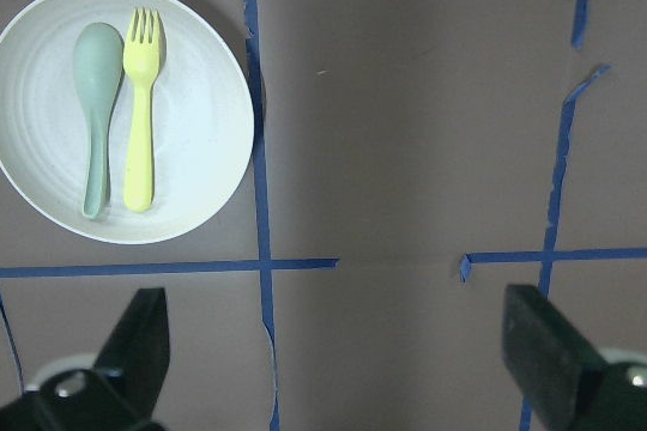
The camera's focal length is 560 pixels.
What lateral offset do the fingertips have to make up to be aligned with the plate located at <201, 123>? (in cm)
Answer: left: 9
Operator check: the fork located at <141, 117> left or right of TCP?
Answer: left
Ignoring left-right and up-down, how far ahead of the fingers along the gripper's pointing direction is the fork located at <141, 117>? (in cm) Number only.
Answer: 27
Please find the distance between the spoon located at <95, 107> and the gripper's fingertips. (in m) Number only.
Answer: 0.32
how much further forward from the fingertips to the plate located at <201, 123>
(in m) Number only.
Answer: 0.28
